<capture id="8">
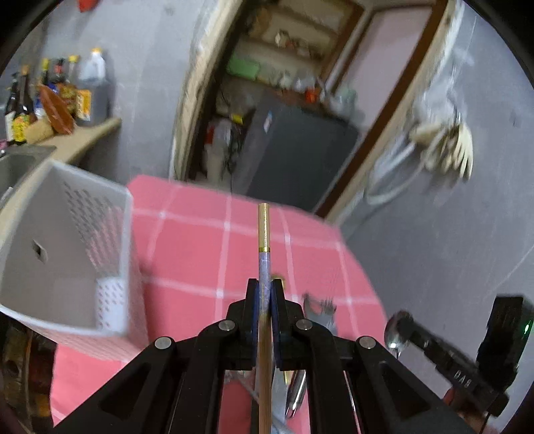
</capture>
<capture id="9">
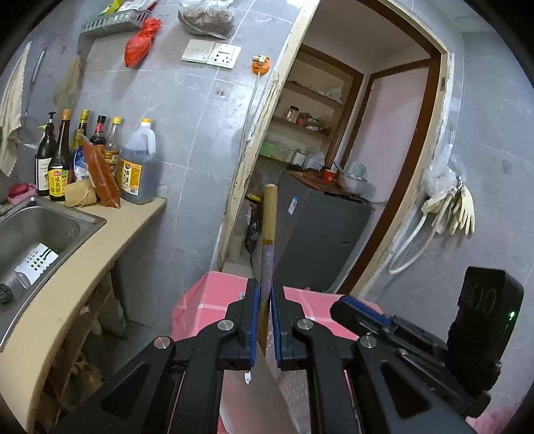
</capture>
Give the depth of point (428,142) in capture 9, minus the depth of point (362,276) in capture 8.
29.2 centimetres
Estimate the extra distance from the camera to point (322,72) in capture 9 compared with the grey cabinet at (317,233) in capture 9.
37.0 centimetres
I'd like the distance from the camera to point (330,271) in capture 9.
133.1 centimetres
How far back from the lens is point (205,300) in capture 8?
23.9 centimetres
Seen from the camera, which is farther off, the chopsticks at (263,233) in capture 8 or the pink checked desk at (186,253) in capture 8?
the pink checked desk
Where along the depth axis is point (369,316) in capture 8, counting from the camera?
29.0 centimetres
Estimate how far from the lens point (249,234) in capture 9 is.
179.2 centimetres
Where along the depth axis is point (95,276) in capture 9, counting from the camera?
26.3 centimetres
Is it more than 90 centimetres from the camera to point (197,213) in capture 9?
no
